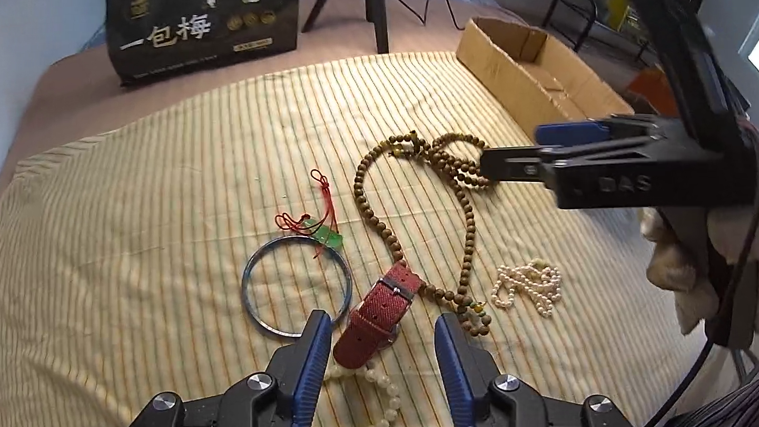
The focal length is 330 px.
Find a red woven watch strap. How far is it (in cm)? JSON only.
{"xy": [378, 314], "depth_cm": 15.0}
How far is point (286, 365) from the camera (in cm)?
8.4
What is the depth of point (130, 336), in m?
0.16
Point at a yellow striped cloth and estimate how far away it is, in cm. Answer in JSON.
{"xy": [115, 233], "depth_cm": 19.2}
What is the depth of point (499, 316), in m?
0.21
